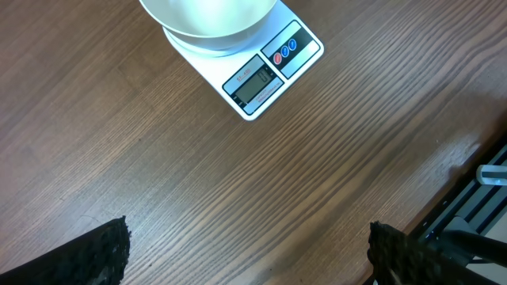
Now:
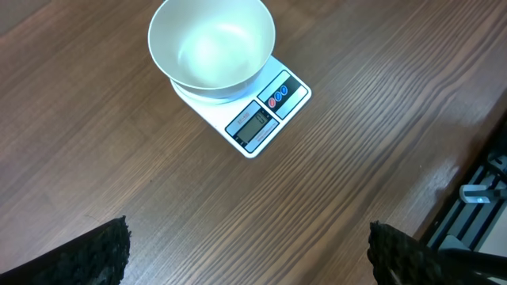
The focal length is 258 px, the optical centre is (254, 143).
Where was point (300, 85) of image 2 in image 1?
[312, 39]
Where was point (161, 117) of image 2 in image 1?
[152, 69]
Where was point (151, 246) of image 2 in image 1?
[140, 207]
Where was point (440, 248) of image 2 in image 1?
[445, 229]
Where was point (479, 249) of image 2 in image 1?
[487, 233]
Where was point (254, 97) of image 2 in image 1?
[258, 51]
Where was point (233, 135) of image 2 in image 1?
[231, 94]
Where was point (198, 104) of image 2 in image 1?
[193, 55]
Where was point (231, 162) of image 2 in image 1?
[228, 124]
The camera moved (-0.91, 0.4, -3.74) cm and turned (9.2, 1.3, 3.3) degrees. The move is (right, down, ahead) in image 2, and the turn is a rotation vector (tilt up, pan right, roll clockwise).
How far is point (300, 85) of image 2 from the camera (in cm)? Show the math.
Match in image 1: (312, 39)
Lens distortion: small
Corrected for the turn = (312, 39) rotated by (-9.2, -1.3, -3.3) degrees = (299, 82)
Shift in y = 82 - 85 = -3 px, too small to triangulate
Depth by eye ≈ 41.0 cm
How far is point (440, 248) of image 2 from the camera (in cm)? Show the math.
Match in image 1: (445, 229)
Lens distortion: small
Corrected for the turn = (445, 229) rotated by (-9.2, -1.3, -3.3) degrees = (454, 264)
Shift in y = 264 - 248 = 16 px
Pixels from centre = 264 - 143 = 121 px
Depth = (focal length * move down - pixels from centre * move ahead) / shift = (258 * 0.4 - 121 * (-3.74)) / 16 = (103.2 - (-452.54)) / 16 = 555.74 / 16 = 34.7 cm
